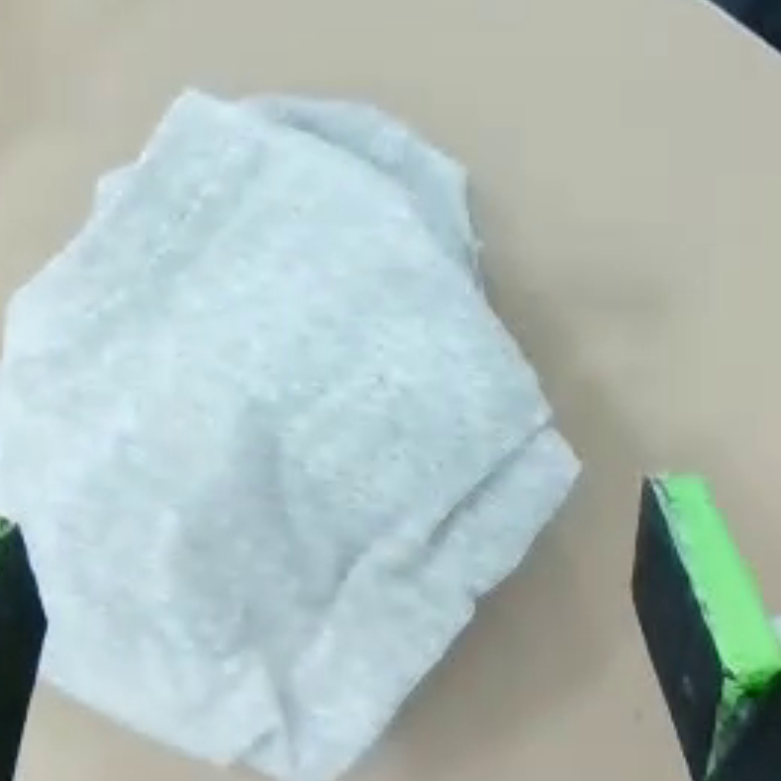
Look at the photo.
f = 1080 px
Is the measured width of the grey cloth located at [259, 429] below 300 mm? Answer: yes
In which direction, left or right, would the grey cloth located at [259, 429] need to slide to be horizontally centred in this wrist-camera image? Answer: right
